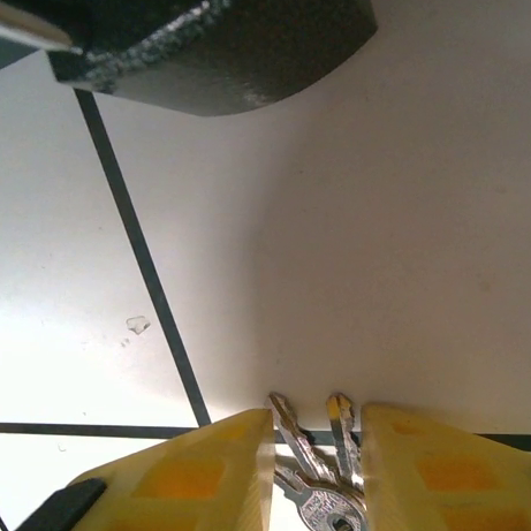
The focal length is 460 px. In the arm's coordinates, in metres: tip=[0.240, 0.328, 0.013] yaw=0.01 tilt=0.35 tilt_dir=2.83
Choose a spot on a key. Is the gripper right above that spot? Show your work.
Key: at (321, 501)
Where the gripper would land: (319, 424)
Gap right in the image ≈ 0.000 m
Gap up in the image ≈ -0.022 m
Image right, in the arm's axes = (cos(yaw), sin(yaw)) = (cos(0.01), sin(0.01)) = (1.000, 0.010)
Image up, in the arm's axes = (-sin(yaw), cos(yaw)) = (-0.010, 1.000)
Move = gap right × image right + gap up × image up = 0.000 × (1.000, 0.010) + (-0.022) × (-0.010, 1.000) = (0.000, -0.022) m
Goal = tip + move = (0.240, 0.328) + (0.000, -0.022) = (0.240, 0.306) m
Length of the move = √(0.000² + (-0.022)²) = 0.022 m
Lined up (within 0.02 m)? 0.022 ≥ 0.02, so no
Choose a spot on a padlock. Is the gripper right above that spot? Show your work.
Padlock: at (214, 35)
Where the gripper would land: (319, 424)
Gap right in the image ≈ -0.001 m
Gap up in the image ≈ 0.071 m
Image right, in the arm's axes = (cos(yaw), sin(yaw)) = (cos(0.01), sin(0.01)) = (1.000, 0.010)
Image up, in the arm's axes = (-sin(yaw), cos(yaw)) = (-0.010, 1.000)
Move = gap right × image right + gap up × image up = -0.001 × (1.000, 0.010) + 0.071 × (-0.010, 1.000) = (-0.002, 0.071) m
Goal = tip + move = (0.240, 0.328) + (-0.002, 0.071) = (0.238, 0.399) m
Length of the move = √((-0.002)² + 0.071²) = 0.071 m
Lined up (within 0.02 m)? 0.071 ≥ 0.02, so no
